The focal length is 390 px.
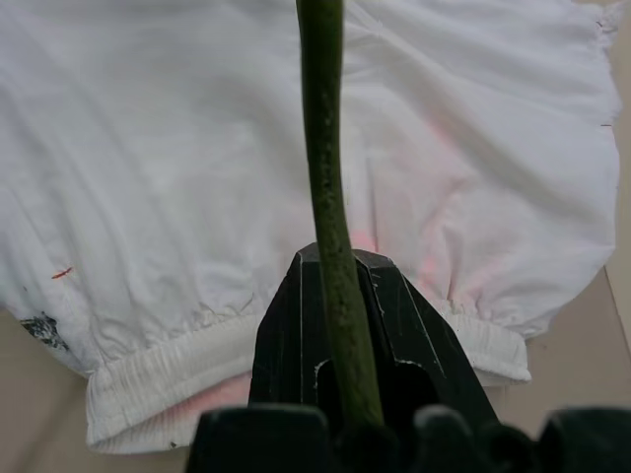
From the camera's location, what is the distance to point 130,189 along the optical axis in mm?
186

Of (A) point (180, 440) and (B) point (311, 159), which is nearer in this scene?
(B) point (311, 159)

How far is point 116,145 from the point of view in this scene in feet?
0.639

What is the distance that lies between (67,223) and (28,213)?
0.58 inches

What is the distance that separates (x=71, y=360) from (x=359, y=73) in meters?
0.228

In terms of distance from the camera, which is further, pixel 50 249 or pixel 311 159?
pixel 50 249

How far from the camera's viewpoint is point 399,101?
0.259 metres

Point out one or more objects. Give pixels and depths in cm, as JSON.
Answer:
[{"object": "elastic waistband", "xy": [177, 380], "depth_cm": 15.5}]

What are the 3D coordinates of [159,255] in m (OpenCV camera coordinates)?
(-0.068, 0.009, 0.176)

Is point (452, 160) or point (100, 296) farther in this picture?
point (452, 160)

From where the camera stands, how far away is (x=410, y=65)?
269 millimetres

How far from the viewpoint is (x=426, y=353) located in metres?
0.060

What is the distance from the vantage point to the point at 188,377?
0.518ft

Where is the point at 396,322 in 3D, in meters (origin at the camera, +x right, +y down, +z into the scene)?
(0.014, 0.014, 0.064)

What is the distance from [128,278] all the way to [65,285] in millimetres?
24

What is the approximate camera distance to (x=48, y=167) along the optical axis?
0.562 feet

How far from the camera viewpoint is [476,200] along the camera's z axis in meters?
0.244
